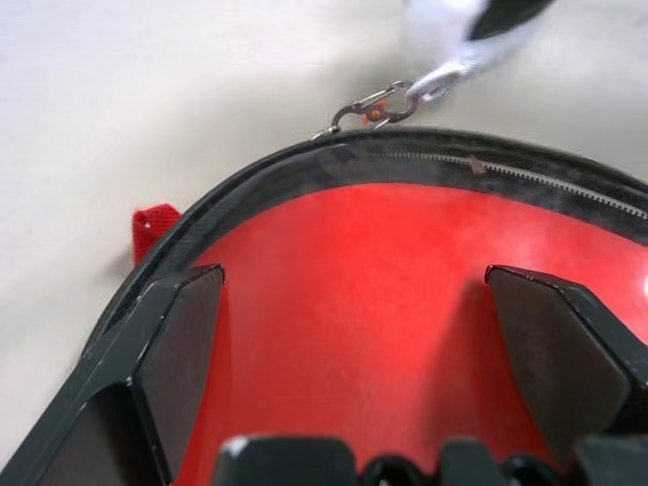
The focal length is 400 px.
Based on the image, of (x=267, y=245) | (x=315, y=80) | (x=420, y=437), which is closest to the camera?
(x=420, y=437)

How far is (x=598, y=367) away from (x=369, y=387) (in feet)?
0.150

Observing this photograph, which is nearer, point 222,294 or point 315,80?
point 222,294

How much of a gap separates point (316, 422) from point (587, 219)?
9.7 centimetres

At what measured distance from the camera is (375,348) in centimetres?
9.6

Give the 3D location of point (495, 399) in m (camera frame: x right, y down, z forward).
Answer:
(0.038, 0.034, 0.087)

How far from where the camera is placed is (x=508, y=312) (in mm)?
95

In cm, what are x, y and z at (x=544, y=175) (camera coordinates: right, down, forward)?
(6.9, -2.2, 12.3)

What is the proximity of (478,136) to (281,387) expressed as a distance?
0.100m

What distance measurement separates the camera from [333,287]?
0.106 m

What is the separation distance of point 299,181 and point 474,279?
0.060 m

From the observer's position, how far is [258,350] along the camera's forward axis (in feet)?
0.315

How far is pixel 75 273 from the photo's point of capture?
12.6 cm

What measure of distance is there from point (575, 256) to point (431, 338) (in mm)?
50

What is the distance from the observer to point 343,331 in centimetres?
9.9

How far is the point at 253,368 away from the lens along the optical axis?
94 millimetres

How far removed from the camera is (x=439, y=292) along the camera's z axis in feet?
0.344

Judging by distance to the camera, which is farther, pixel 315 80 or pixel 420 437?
pixel 315 80

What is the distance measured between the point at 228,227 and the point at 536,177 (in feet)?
0.316

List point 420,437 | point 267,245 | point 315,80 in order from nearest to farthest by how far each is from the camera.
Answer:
point 420,437, point 267,245, point 315,80

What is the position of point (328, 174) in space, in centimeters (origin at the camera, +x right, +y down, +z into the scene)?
(0.1, -2.3, 12.9)

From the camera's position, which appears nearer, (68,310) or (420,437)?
(420,437)

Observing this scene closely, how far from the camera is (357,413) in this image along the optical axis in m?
0.087
